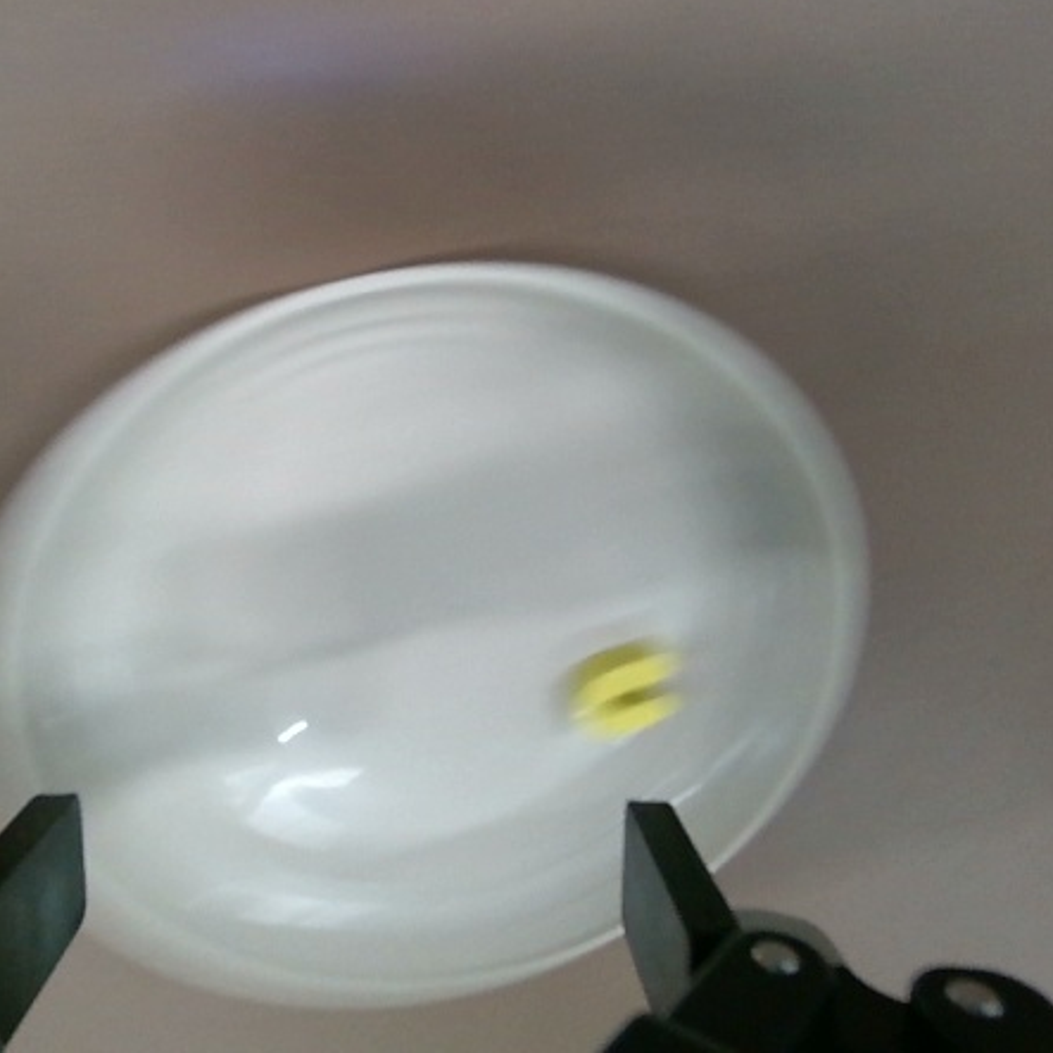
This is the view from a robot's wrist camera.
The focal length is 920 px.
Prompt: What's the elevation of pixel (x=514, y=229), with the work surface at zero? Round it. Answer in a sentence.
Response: Relative to the work surface, the height of pixel (x=514, y=229) is 0 inches.

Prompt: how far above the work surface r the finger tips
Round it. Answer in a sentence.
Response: To bring its tips level with the work surface, the hand must descend 3 inches.

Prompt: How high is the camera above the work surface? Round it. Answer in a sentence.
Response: The lens's height over the work surface is 7 inches.

